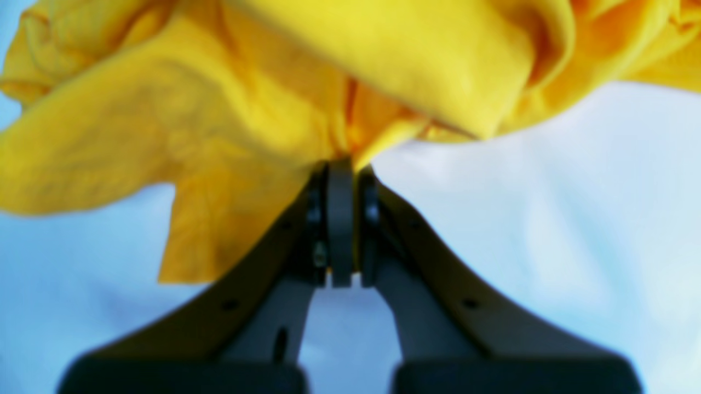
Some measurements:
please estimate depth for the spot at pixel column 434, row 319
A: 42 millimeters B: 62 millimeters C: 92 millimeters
B
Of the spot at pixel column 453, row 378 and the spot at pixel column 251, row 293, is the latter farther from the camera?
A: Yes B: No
A
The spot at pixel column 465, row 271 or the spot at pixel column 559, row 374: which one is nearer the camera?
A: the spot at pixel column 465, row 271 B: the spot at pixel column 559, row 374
B
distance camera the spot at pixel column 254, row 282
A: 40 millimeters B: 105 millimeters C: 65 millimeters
C
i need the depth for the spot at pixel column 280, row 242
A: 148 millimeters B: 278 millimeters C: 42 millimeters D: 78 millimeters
D
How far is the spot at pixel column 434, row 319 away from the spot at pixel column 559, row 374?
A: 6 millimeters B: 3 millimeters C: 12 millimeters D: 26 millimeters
D
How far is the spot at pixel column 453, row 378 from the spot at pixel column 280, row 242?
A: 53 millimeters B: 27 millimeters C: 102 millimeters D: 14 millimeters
A
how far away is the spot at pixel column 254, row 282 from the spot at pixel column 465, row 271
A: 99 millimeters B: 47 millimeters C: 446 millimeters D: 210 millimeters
B
